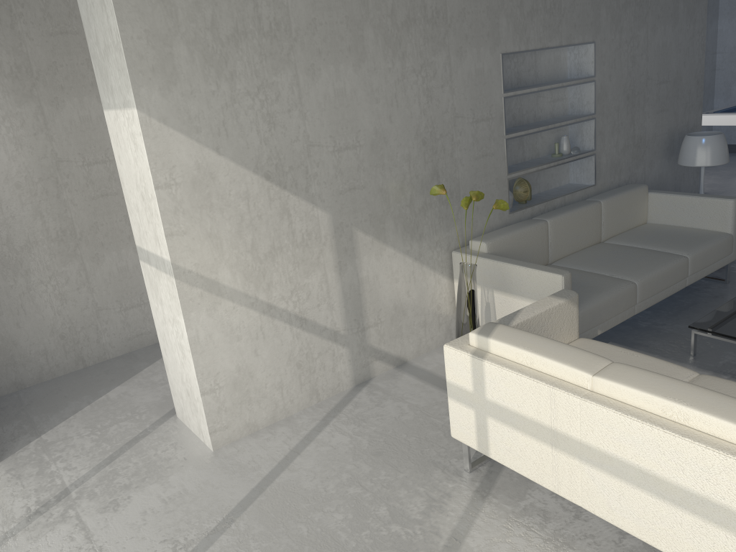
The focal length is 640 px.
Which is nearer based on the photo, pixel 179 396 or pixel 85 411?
pixel 179 396

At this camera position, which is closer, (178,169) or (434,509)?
(434,509)

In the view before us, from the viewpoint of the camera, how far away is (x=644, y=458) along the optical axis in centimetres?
195

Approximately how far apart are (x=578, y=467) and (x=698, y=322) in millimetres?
1680

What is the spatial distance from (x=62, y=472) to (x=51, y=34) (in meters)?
2.54

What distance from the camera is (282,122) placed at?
3.03m

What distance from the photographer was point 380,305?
360 cm

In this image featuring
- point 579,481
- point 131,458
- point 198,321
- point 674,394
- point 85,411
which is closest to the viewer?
point 674,394

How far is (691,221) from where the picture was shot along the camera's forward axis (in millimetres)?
4440

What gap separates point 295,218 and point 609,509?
6.20 feet

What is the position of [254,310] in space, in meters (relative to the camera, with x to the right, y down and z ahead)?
(-0.56, 0.17, 3.12)

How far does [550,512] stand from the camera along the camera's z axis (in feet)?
8.03

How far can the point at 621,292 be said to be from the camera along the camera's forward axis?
11.6ft

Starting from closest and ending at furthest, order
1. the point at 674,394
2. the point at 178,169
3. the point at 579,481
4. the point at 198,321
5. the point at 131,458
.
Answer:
the point at 674,394 → the point at 579,481 → the point at 178,169 → the point at 198,321 → the point at 131,458

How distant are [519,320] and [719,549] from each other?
3.77 ft

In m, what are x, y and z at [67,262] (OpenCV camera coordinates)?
(-1.94, -0.09, 4.10)

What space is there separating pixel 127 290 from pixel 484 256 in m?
2.44

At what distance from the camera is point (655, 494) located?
1.96 m

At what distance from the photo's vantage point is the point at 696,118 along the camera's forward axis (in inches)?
209

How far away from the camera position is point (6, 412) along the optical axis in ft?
12.5

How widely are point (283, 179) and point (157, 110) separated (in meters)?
0.67

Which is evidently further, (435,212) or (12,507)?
(435,212)

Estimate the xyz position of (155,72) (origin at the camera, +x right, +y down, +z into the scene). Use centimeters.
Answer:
(-88, -84, 264)
